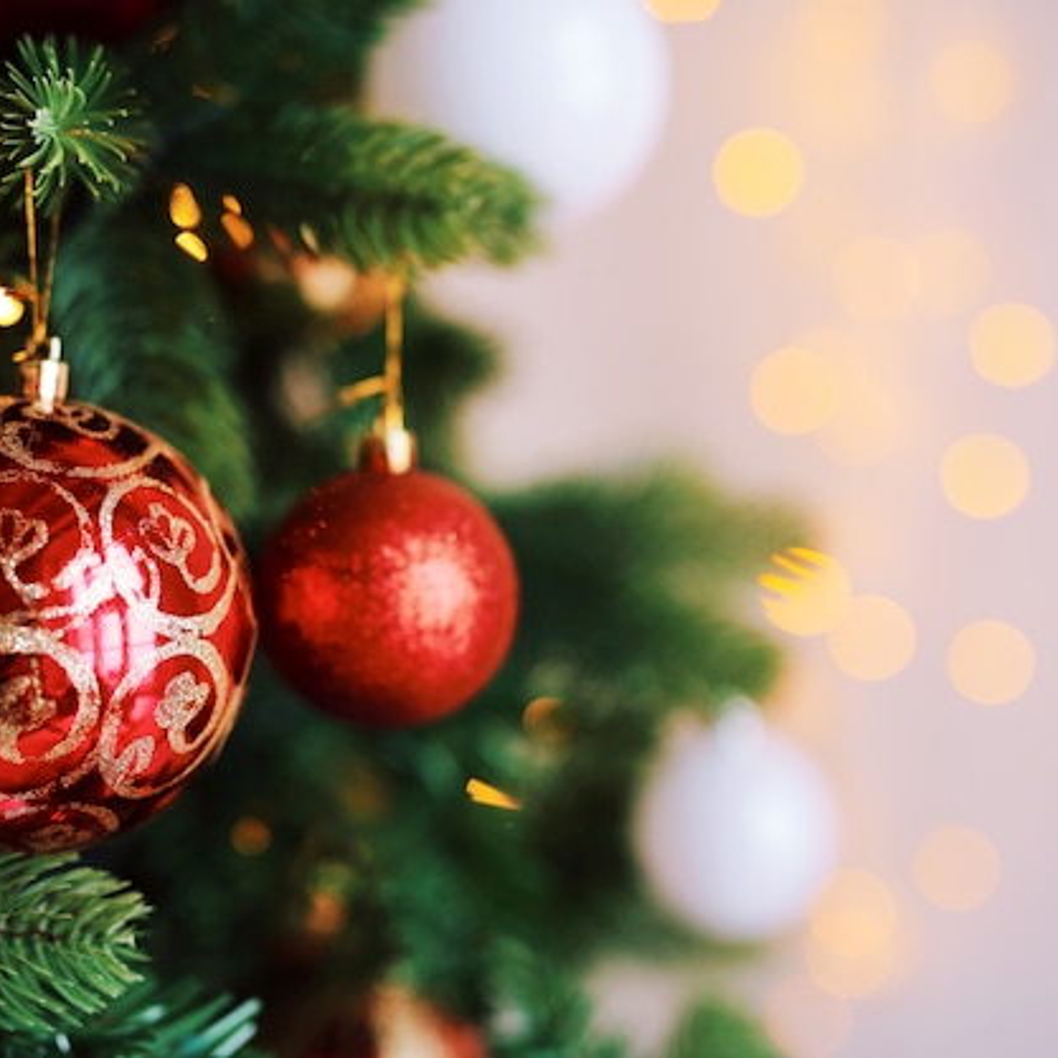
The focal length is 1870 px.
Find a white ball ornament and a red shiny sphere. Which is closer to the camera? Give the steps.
White ball ornament: pixel (737, 828), depth ≈ 49.5 cm
Red shiny sphere: pixel (24, 627), depth ≈ 32.8 cm
Comparison: 32.8 < 49.5
Answer: red shiny sphere
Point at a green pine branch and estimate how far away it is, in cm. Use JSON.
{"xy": [359, 186], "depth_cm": 38.4}
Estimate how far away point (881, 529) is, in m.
0.646
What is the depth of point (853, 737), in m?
0.657
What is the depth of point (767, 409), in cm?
66.1
